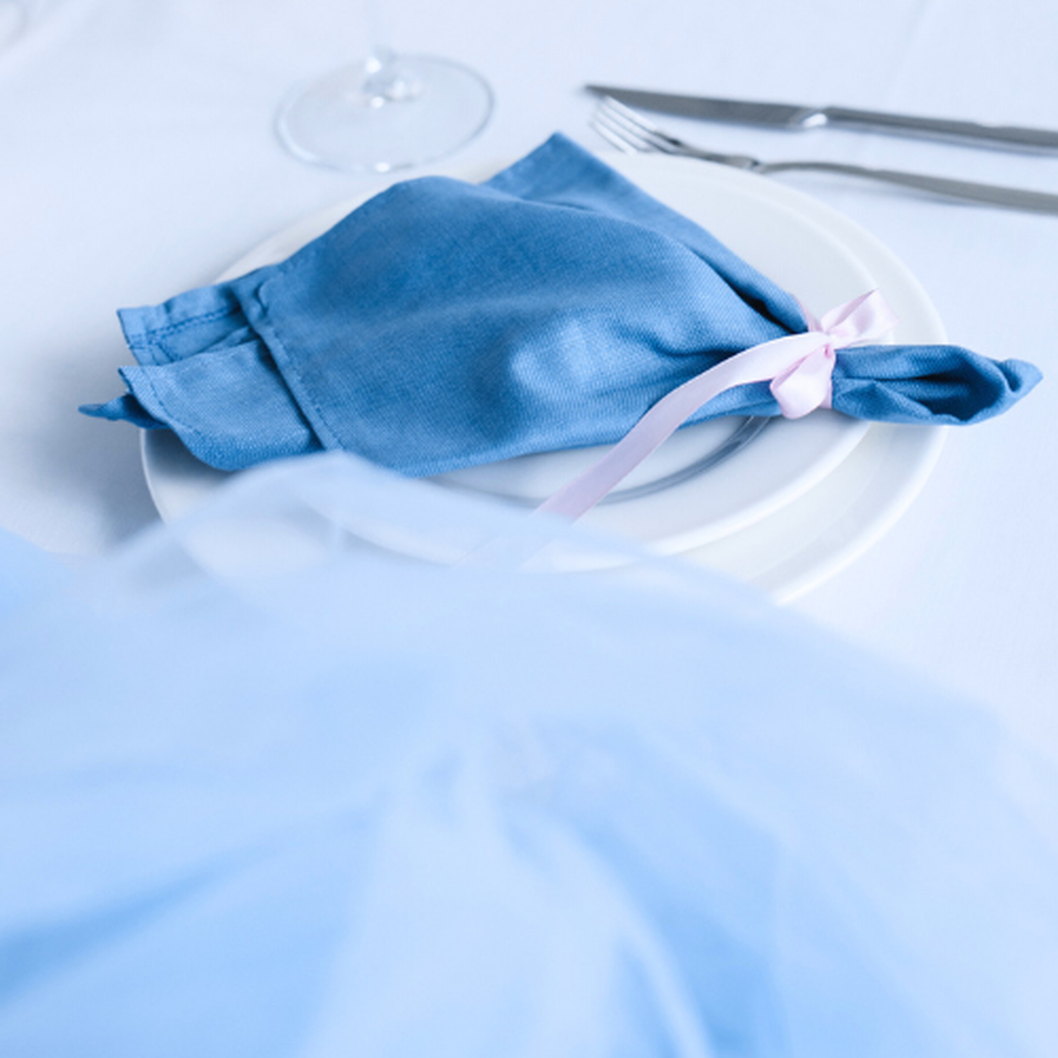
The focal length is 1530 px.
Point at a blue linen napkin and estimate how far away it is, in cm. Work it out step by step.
Location: (496, 331)
Edges: (132, 348), (1029, 365)
Size in pixels = √((1029 − 132)² + (365 − 348)²) = 897 px
Real size ≈ 27.5 cm
Depth = focal length × real size / size in pixels = 1530 × 27.5 / 897 = 46.9 cm
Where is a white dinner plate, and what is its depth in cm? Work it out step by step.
Location: (754, 472)
Edges: (144, 434), (938, 434)
Size in pixels = 938 − 144 = 794 px
Real size ≈ 23.4 cm
Depth = focal length × real size / size in pixels = 1530 × 23.4 / 794 = 45.1 cm
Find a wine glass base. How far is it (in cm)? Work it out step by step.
Location: (386, 115)
Edges: (278, 132), (491, 98)
Size in pixels = √((491 − 278)² + (132 − 98)²) = 216 px
Real size ≈ 9.3 cm
Depth = focal length × real size / size in pixels = 1530 × 9.3 / 216 = 65.9 cm
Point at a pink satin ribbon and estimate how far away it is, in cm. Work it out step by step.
Location: (750, 367)
Edges: (538, 511), (885, 307)
Size in pixels = √((885 − 538)² + (511 − 307)²) = 403 px
Real size ≈ 11.7 cm
Depth = focal length × real size / size in pixels = 1530 × 11.7 / 403 = 44.4 cm
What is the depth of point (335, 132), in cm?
65.1
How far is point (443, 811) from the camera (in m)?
0.322
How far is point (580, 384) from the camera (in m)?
0.451
